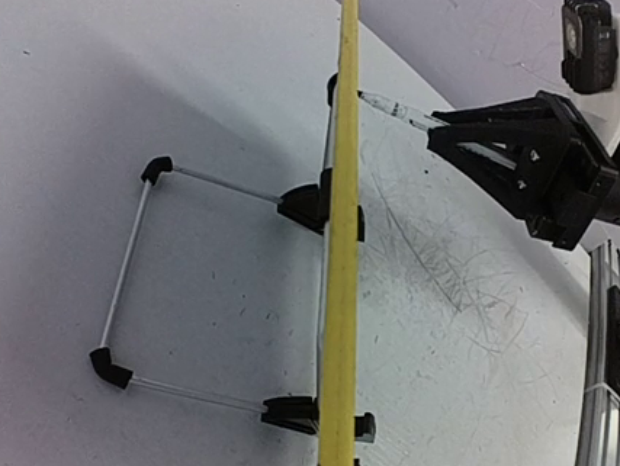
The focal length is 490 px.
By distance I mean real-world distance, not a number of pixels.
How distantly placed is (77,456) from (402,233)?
1.068 feet

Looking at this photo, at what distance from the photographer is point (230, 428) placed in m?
0.26

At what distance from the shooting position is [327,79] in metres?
0.52

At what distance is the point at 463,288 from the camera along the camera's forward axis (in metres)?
0.45

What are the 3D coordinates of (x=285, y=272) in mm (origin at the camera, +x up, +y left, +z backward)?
(-28, 17, -347)

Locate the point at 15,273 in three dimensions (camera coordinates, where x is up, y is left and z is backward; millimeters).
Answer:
(-22, 165, -243)

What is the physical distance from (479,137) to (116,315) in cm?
23.7

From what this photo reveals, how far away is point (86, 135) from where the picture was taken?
0.32 metres

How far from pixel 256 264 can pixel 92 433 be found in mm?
159

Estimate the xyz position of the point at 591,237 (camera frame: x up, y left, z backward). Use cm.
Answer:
(-0.6, -43.4, -67.9)

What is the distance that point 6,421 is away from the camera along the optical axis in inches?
7.88

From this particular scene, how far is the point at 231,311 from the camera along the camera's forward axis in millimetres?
306

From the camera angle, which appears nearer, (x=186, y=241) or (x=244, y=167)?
(x=186, y=241)

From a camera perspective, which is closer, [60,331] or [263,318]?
[60,331]

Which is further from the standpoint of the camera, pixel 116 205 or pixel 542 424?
pixel 542 424

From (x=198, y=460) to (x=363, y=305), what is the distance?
0.17 metres

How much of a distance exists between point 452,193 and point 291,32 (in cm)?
26.0

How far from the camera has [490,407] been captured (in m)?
0.38

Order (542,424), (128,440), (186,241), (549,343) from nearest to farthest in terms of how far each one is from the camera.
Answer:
(128,440), (186,241), (542,424), (549,343)

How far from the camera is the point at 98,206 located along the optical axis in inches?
11.58

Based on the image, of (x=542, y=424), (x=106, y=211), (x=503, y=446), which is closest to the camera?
(x=106, y=211)

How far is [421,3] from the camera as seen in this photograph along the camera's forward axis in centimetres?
63.5

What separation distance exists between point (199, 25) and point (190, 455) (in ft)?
1.29
